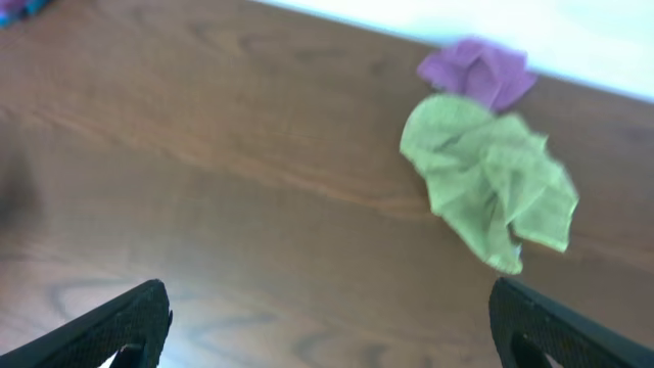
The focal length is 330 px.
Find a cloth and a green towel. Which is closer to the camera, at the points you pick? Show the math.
Cloth: pixel (475, 70), depth ≈ 56.7 cm
Green towel: pixel (501, 188), depth ≈ 45.9 cm
Comparison: 45.9 < 56.7
Closer: green towel
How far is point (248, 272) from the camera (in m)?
0.463
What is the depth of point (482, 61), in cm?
56.2
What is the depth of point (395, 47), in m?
0.618
